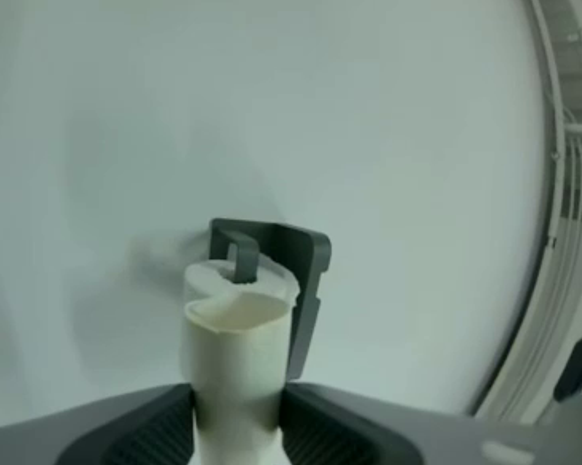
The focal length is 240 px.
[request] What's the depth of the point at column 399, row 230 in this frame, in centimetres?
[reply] The camera is 37.3 cm from the point at column 399, row 230.
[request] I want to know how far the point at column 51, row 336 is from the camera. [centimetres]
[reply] The point at column 51, row 336 sits about 17.3 cm away.
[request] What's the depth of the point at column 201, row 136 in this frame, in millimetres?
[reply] It's 239 mm away.
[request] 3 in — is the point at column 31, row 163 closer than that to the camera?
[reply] no
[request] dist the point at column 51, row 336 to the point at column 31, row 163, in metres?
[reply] Close to 0.203 m.
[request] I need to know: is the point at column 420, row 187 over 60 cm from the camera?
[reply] no
